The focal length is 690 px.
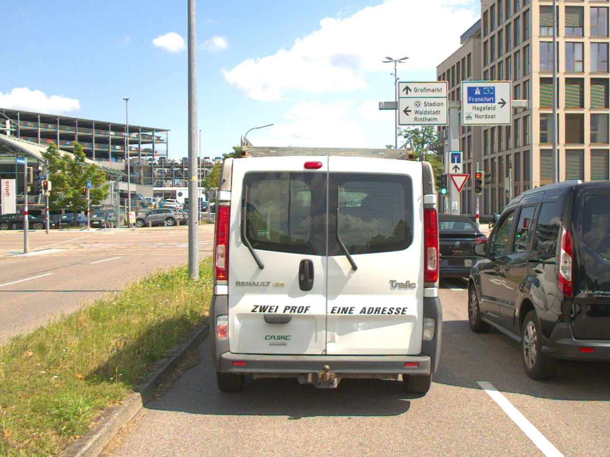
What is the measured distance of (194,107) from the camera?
13005 mm

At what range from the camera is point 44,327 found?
30.2 ft

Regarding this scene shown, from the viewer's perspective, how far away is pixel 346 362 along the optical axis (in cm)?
515

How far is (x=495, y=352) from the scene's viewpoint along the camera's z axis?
25.3 feet

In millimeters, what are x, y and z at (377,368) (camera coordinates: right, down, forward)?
(545, 1003, 5161)

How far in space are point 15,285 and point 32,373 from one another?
34.1 ft

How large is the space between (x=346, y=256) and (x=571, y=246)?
212 centimetres

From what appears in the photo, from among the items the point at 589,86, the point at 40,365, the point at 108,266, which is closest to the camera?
the point at 40,365

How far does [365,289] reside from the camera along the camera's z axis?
5232 mm

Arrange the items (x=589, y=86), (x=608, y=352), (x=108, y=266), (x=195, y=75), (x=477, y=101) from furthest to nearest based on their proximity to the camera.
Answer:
(x=589, y=86) > (x=477, y=101) > (x=108, y=266) > (x=195, y=75) > (x=608, y=352)

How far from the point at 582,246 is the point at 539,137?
68.0 metres

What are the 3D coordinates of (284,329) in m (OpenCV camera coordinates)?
(-0.15, 0.73, 5.18)

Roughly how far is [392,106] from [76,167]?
36.4 m

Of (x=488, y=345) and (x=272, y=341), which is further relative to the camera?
(x=488, y=345)

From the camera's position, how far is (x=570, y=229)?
19.5 ft

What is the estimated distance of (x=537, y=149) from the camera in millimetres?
69580

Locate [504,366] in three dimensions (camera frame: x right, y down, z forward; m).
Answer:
(2.05, 1.35, 7.00)

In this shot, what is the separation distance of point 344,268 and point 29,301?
8.87m

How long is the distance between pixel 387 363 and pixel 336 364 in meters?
0.38

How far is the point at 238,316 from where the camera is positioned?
17.3 feet

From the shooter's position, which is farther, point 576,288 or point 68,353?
point 68,353

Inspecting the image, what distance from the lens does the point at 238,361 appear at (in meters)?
5.22

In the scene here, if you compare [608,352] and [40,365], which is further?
[40,365]
